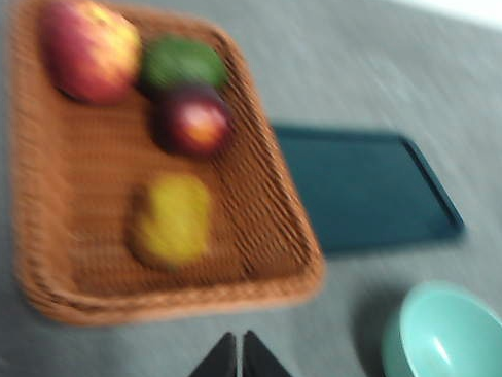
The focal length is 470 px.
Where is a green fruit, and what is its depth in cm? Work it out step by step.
Location: (176, 60)
Edges: (143, 63), (222, 60)
Size in the image = √((222 − 143)² + (63 − 60)²) = 79 px
Real size ≈ 6.8 cm
Distance from the camera = focal length × real size / size in the image = 470 × 6.8 / 79 = 40.5 cm
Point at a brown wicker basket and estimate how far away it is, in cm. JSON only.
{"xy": [82, 158], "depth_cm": 36.5}
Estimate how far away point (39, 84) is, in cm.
34.1
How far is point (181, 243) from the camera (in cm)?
30.9
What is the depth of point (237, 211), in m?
0.385
